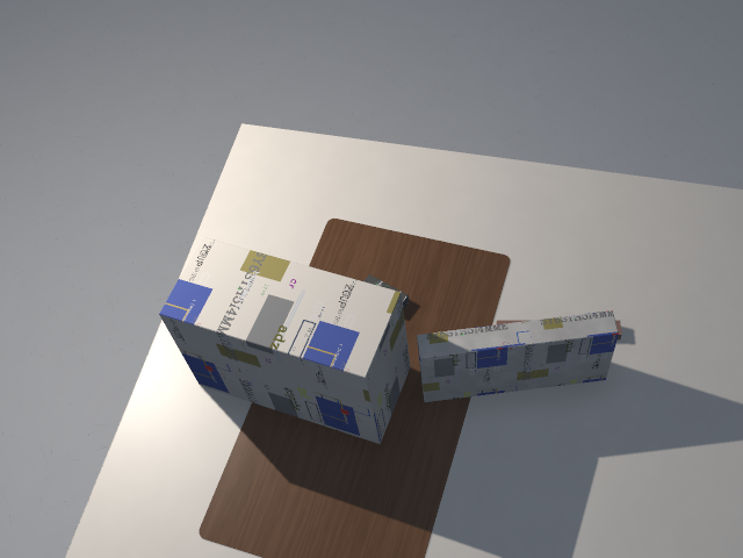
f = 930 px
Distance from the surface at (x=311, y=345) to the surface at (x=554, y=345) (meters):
0.272 m
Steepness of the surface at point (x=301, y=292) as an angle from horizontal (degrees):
0 deg
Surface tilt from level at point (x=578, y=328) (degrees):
0 deg
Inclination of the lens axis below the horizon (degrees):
58 deg
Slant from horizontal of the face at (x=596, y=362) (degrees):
90 deg
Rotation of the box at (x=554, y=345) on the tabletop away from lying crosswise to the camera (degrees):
5 deg
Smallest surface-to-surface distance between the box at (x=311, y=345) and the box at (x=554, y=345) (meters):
0.019 m
